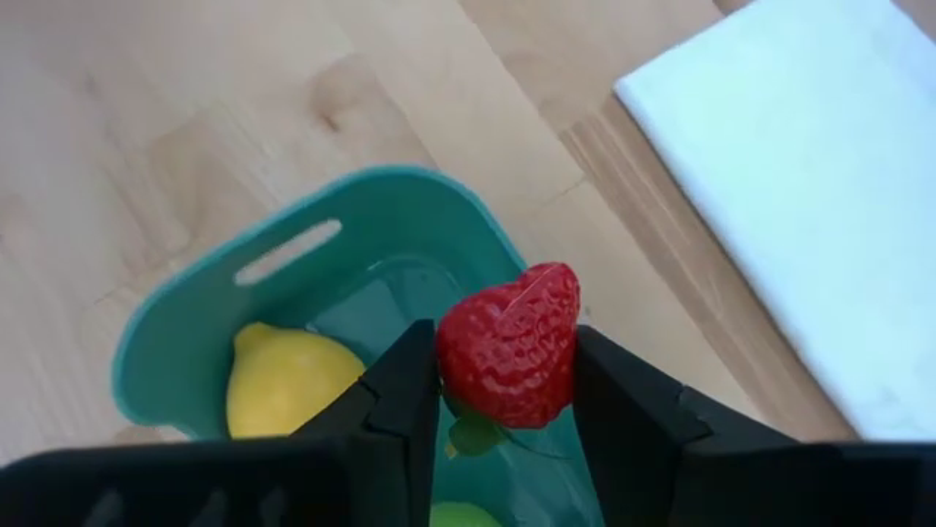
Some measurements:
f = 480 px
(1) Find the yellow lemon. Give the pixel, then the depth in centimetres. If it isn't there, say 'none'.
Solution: column 290, row 382, 13.4 cm
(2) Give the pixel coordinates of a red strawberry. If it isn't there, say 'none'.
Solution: column 511, row 341
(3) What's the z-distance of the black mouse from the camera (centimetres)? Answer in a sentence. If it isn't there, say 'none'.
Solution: none
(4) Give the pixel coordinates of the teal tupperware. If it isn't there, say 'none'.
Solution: column 174, row 306
